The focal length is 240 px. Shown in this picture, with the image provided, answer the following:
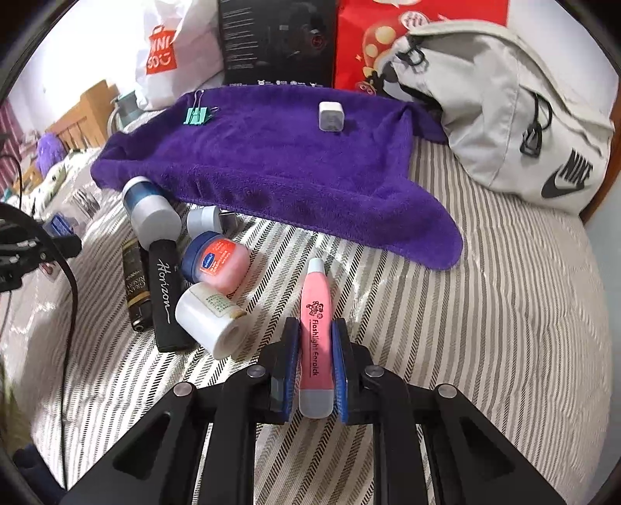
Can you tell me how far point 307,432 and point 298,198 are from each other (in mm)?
126

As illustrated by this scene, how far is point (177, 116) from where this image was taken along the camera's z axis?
0.846 ft

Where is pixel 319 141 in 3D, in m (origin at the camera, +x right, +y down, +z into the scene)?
(0.004, -0.123, 0.219)

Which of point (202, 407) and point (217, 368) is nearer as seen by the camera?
point (202, 407)

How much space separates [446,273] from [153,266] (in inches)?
7.63

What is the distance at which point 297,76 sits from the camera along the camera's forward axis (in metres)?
0.298

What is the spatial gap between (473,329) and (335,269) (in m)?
0.097

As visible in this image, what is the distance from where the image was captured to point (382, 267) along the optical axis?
14.5 centimetres

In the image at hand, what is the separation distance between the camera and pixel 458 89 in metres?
0.155

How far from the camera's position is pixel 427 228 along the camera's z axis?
0.129m

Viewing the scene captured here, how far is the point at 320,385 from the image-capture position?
0.326 ft

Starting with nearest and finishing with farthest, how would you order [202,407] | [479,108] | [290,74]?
[202,407] < [479,108] < [290,74]

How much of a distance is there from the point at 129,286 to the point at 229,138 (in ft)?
0.621

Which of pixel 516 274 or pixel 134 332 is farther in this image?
pixel 516 274

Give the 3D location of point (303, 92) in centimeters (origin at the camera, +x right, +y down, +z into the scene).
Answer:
(-1.5, -22.1, 25.0)

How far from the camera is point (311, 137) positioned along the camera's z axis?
0.224 metres

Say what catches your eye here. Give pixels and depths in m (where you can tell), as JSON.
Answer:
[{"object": "grey sling bag", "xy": [516, 113]}, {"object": "blue-lidded pink jar", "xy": [215, 260], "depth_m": 0.127}, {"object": "pink flashlight earpick", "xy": [316, 326], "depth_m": 0.114}, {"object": "longer black tube", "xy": [165, 291], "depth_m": 0.121}, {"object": "white roll-shaped container", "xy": [209, 326], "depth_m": 0.098}]

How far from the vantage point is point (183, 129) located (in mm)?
257
